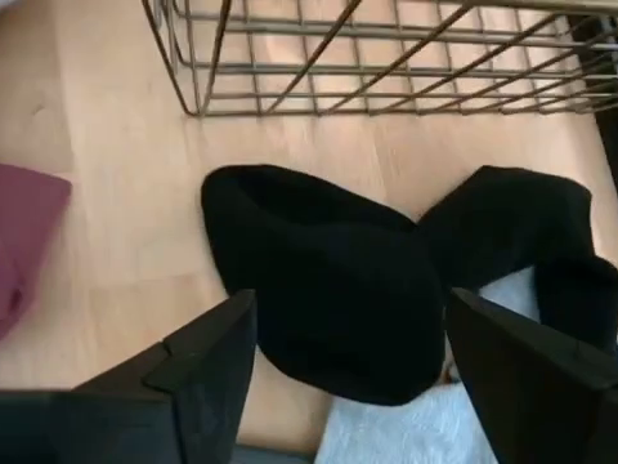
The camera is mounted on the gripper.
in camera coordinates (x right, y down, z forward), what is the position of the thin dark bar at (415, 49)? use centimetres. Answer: (3.5, -6.0, 13.4)
